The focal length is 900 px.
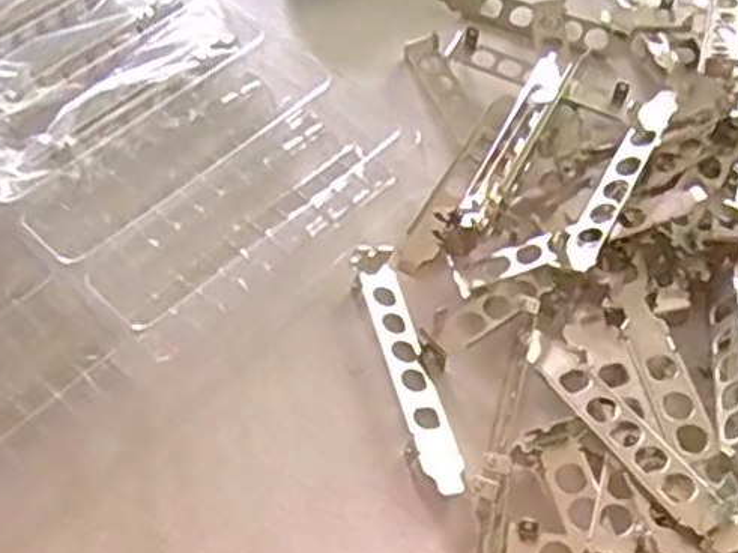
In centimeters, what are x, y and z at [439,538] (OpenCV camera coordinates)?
(2.8, 10.4, 35.5)

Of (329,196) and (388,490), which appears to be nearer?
(388,490)

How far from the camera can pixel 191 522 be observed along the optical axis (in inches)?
14.67

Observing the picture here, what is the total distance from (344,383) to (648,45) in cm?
26.2

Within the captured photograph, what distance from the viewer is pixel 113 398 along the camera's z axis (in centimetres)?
40.2

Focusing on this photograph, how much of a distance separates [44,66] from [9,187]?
9.2 cm

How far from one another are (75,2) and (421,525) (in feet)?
1.17

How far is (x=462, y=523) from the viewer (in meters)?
0.36

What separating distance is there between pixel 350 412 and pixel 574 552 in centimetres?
11.3

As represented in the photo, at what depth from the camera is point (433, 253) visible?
0.44 metres

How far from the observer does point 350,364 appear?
0.40 meters

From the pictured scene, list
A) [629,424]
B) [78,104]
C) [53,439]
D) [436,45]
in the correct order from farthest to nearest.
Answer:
[436,45], [78,104], [53,439], [629,424]

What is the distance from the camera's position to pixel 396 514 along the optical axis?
0.36m

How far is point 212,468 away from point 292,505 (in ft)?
0.13

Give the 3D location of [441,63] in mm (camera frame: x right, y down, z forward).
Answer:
(40, -118, 503)

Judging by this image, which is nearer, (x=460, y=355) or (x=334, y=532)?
(x=334, y=532)

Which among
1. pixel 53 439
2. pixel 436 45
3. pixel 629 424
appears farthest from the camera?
pixel 436 45

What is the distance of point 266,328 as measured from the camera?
42.1 centimetres

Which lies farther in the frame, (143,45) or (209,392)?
(143,45)

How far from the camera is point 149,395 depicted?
40.3 centimetres

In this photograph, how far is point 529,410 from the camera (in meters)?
0.38

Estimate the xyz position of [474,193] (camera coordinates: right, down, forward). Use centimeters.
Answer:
(5.1, -4.0, 43.6)

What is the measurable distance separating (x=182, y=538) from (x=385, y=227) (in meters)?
0.17
